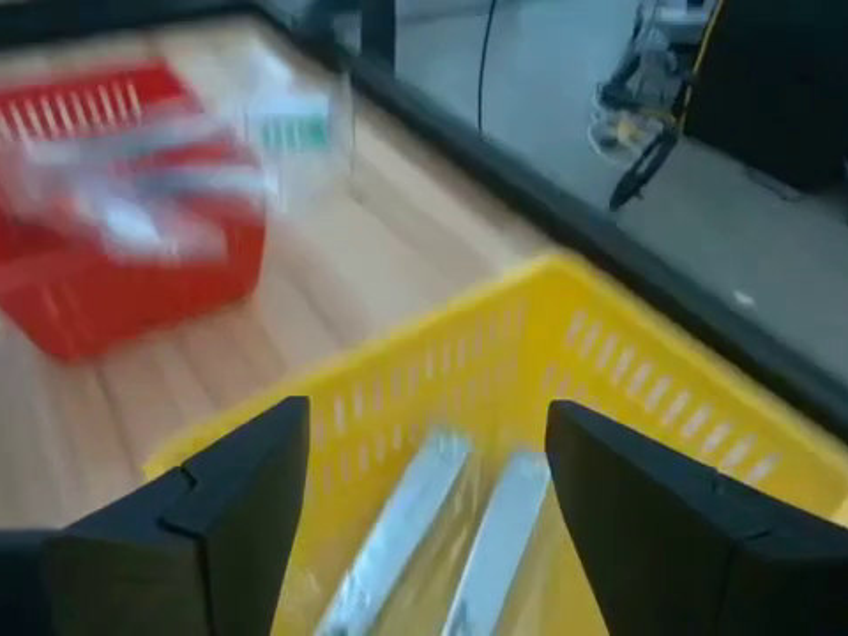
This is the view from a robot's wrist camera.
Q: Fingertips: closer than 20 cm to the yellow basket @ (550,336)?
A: Yep
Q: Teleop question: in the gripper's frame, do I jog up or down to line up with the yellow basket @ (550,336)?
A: Down
